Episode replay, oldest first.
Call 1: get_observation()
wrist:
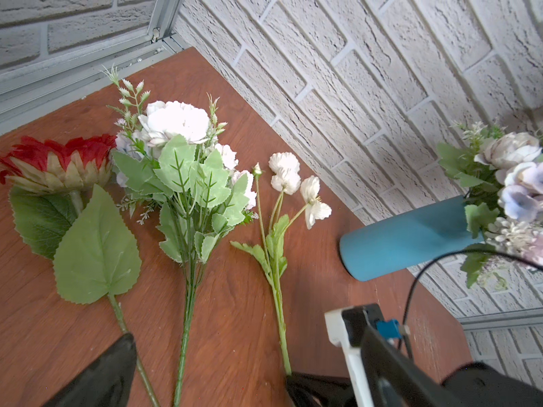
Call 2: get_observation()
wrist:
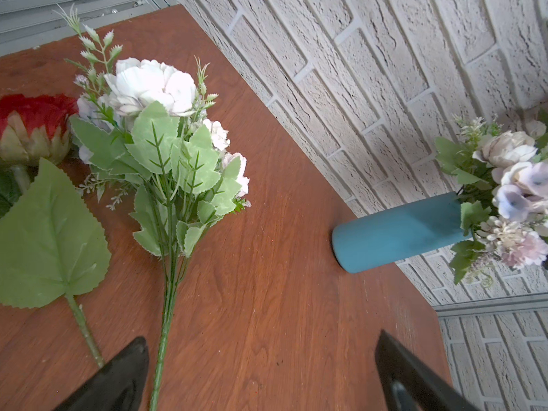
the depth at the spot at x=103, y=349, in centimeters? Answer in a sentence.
Measured from the camera, the spot at x=103, y=349 is 17.2 cm away.
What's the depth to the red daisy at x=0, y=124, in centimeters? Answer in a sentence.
The distance from the camera to the red daisy at x=0, y=124 is 13.2 cm.
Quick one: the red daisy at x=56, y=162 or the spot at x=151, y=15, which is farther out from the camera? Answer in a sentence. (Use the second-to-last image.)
For the spot at x=151, y=15 versus the red daisy at x=56, y=162, the deeper object is the spot at x=151, y=15.
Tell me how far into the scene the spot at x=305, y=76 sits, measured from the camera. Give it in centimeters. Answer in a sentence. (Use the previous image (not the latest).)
The range from the camera to the spot at x=305, y=76 is 48.9 cm.
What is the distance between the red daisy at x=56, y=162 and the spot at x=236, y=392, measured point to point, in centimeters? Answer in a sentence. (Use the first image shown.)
The distance separating the red daisy at x=56, y=162 and the spot at x=236, y=392 is roughly 26.7 cm.
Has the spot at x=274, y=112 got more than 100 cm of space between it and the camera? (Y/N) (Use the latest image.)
N
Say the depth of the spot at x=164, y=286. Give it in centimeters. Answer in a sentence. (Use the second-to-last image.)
The camera is separated from the spot at x=164, y=286 by 23.4 cm.
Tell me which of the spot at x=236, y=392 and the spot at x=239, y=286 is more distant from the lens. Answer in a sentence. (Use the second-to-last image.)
Depth comparison of the spot at x=236, y=392 and the spot at x=239, y=286: the farther is the spot at x=239, y=286.
